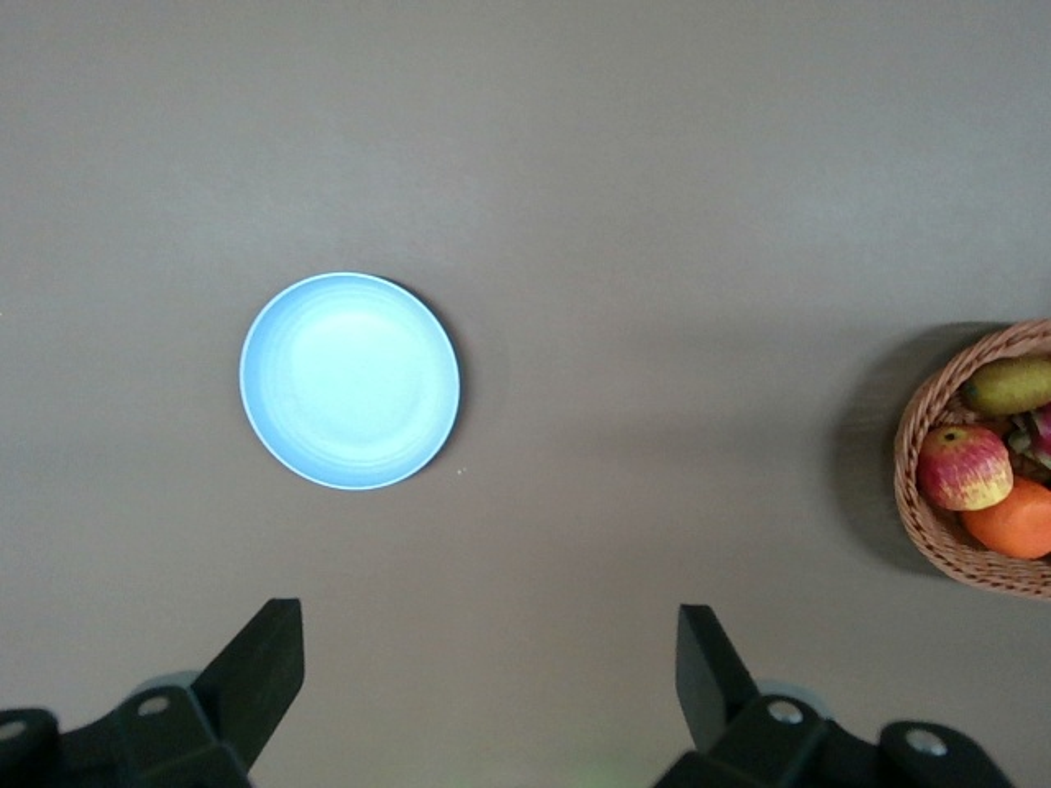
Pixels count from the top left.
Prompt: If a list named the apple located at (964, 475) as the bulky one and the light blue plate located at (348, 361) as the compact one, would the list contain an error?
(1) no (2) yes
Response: 2

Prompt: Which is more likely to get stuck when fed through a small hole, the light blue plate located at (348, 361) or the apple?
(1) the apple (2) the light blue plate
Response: 2

